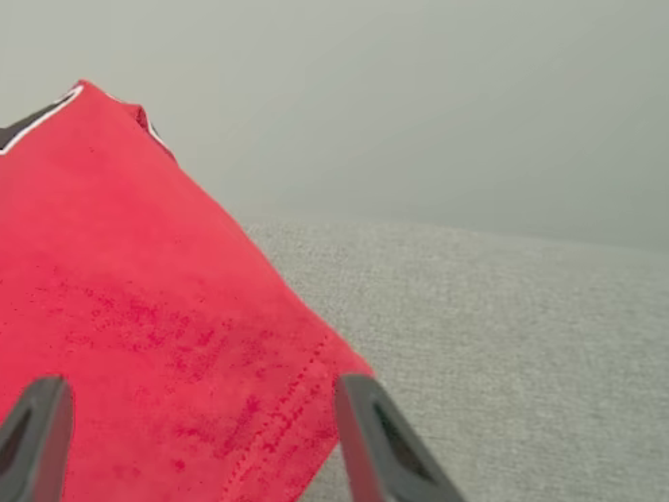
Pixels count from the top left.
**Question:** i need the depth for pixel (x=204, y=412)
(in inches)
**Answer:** 5.7

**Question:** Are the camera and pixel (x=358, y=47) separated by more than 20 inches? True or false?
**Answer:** True.

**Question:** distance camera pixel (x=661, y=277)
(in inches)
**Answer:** 13.2

